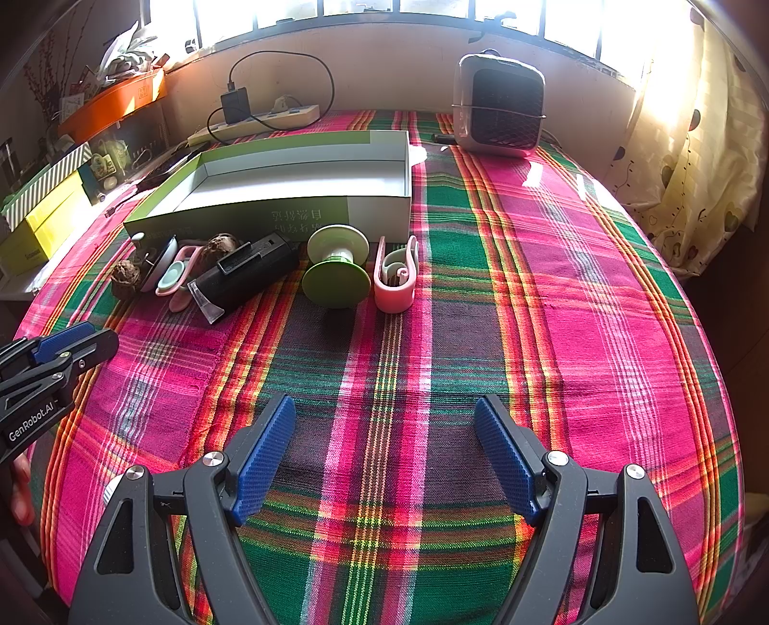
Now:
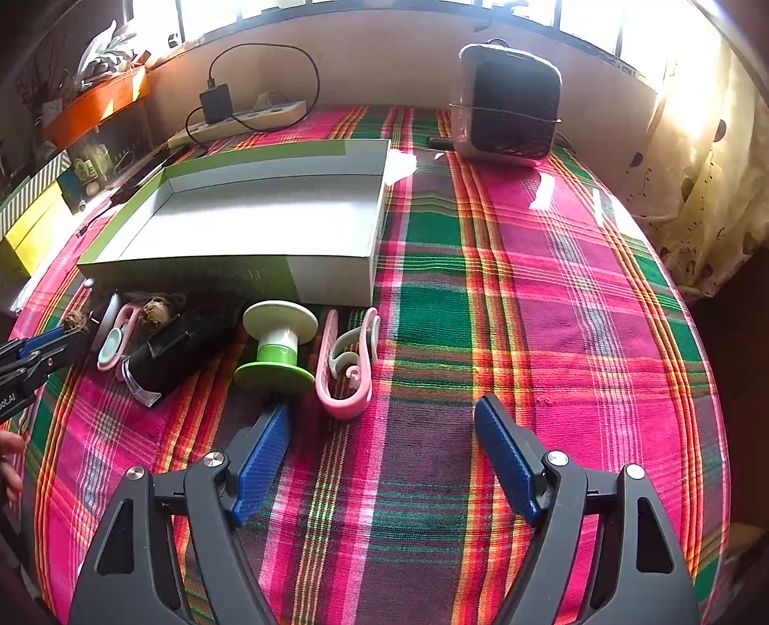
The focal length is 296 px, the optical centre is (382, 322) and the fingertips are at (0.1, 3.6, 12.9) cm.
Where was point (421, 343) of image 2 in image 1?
[450, 265]
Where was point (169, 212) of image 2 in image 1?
[207, 189]
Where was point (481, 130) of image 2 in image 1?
[479, 125]
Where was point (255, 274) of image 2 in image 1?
[317, 213]
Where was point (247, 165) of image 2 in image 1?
[279, 151]
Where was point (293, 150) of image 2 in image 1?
[322, 138]
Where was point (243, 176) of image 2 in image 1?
[275, 161]
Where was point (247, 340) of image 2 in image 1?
[307, 266]
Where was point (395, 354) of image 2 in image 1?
[431, 271]
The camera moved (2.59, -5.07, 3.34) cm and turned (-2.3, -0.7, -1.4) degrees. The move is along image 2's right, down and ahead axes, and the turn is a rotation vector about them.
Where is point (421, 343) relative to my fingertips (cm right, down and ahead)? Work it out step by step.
In image 1: (450, 265)
Lens distortion: small
With the camera's turn undone = (450, 265) rotated by (2.3, 0.7, 1.4) degrees = (456, 254)
Parallax in y = 254 - 343 = -89 px
Pixels from centre = 254 - 322 = -68 px
Depth = (focal length × move down - pixels from centre × move ahead) / parallax = (296 × (-5.07) - (-68) × 3.34) / (-89) = (-1500.72 - (-227.12)) / (-89) = -1273.6 / (-89) = 14.3 cm
Right of the camera = (x - centre x) × depth / focal length = (421 - 382) × 14.3 / 296 = 1.9 cm
Down from the camera = (y - centre y) × depth / focal length = (343 - 322) × 14.3 / 296 = 1.0 cm
Offset = (right, down, depth) - fingertips = (1.9, 1.0, 14.3) - (0.1, 3.6, 12.9) = (1.8, -2.6, 1.4) cm
Would closing now pinch that exact spot? no
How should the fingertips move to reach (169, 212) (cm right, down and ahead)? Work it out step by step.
In image 1: (207, 189)
Lens distortion: too large to triangulate
Depth by eye ≈ 21.9 cm
Right of the camera ≈ -20.8 cm
Down from the camera ≈ -10.8 cm
Offset = (right, down, depth) - fingertips = (-20.8, -10.8, 21.9) - (0.1, 3.6, 12.9) = (-20.9, -14.4, 9.0) cm
Would closing now pinch that exact spot? no
